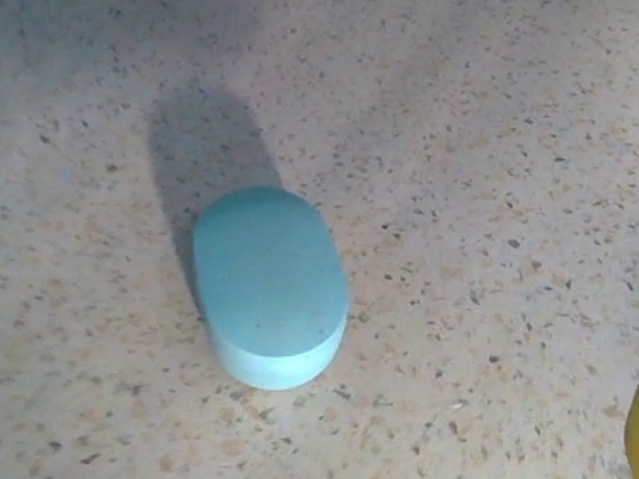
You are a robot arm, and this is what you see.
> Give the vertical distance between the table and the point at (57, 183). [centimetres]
around 0.0 centimeters
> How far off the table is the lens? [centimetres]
around 17.6 centimeters
